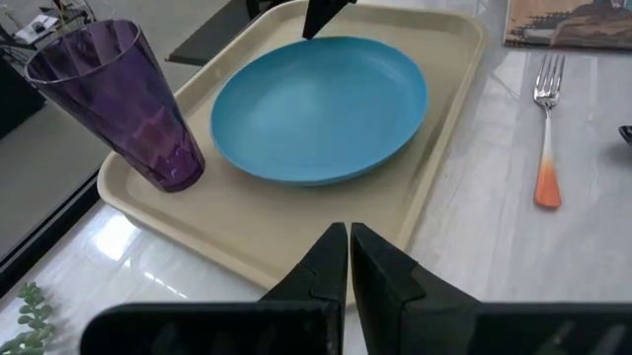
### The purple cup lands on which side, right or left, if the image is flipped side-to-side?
Right

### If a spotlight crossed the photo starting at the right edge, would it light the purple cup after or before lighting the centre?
After

